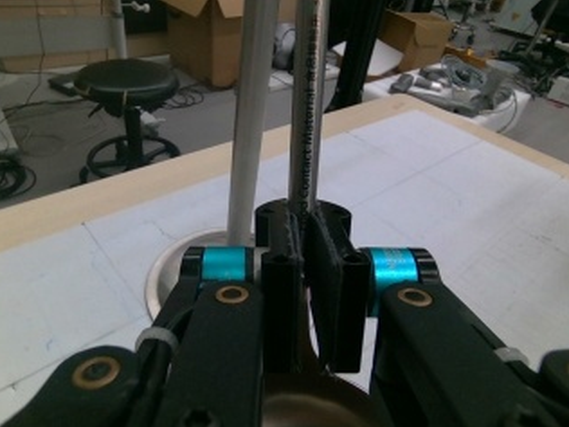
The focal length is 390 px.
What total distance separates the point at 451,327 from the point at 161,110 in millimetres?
2177

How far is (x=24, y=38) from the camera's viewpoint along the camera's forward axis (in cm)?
159.3

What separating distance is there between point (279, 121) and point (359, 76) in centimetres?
67.7

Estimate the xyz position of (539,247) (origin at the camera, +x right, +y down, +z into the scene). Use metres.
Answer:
(0.285, 0.039, 0.454)

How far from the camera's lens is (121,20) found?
1.769 metres

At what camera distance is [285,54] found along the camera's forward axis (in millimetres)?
2665

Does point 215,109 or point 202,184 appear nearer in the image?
point 202,184

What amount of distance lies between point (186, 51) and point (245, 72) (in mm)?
2481

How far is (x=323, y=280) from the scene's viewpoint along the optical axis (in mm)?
86

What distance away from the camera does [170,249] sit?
0.356 metres

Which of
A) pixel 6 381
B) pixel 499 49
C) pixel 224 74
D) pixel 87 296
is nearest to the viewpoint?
pixel 6 381

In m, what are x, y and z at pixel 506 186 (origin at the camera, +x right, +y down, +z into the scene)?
(0.306, -0.037, 0.556)

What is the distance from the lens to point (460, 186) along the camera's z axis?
53.6 cm

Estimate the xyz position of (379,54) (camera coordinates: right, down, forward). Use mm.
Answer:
(646, -1091, 2729)

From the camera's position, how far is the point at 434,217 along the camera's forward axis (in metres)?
0.471

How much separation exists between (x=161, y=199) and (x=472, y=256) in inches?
13.32

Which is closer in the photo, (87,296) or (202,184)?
(87,296)

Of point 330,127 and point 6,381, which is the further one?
point 330,127

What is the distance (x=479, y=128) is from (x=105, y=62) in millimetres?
1136

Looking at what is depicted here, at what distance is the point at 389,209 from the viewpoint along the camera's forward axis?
0.468 m

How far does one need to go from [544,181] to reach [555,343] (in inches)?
12.68

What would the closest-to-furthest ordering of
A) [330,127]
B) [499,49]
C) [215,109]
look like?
[330,127]
[215,109]
[499,49]

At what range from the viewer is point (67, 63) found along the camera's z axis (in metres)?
2.275
